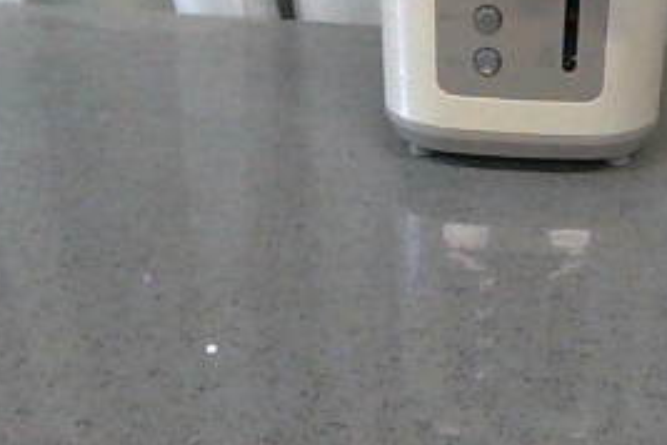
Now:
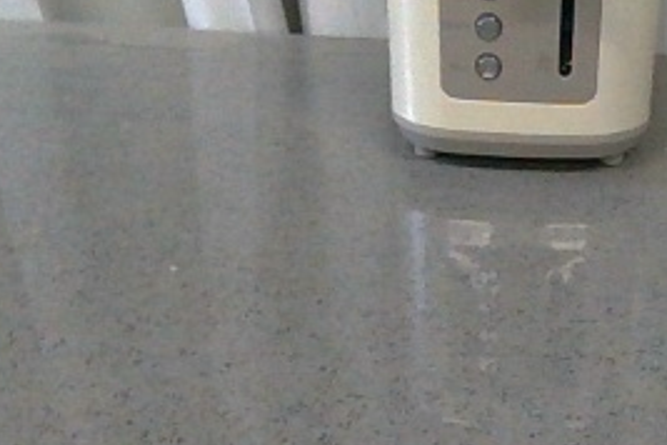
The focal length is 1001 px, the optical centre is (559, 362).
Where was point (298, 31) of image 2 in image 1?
[289, 17]
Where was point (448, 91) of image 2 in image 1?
[444, 87]
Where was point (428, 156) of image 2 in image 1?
[423, 155]
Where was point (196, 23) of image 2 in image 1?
[182, 7]
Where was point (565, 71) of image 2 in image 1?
[569, 66]
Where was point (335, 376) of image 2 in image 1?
[318, 401]
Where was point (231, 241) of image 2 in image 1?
[210, 246]
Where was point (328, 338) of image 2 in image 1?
[311, 358]
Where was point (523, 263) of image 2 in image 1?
[522, 274]
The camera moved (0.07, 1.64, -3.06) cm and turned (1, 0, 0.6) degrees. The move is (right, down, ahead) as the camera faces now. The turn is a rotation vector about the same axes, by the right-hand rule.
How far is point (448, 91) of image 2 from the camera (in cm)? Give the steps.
Match in image 1: (444, 87)
Lens distortion: small
Corrected for the turn = (444, 87) rotated by (-1, 0, -0.6) degrees = (442, 107)
Shift in y = 107 - 91 = 16 px
Pixels from centre = 107 - 362 = -255 px
Depth = (focal length * move down - pixels from centre * move ahead) / shift = (1001 * 1.64 - (-255) * (-3.06)) / 16 = (1641.64 - 780.3) / 16 = 861.34 / 16 = 53.8 cm
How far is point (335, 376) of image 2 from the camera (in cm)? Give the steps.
Match in image 1: (318, 401)
Lens distortion: small
Corrected for the turn = (318, 401) rotated by (-1, 0, -0.6) degrees = (318, 421)
Shift in y = 421 - 376 = 45 px
Pixels from centre = 421 - 362 = 59 px
Depth = (focal length * move down - pixels from centre * move ahead) / shift = (1001 * 1.64 - 59 * (-3.06)) / 45 = (1641.64 - (-180.54)) / 45 = 1822.18 / 45 = 40.5 cm
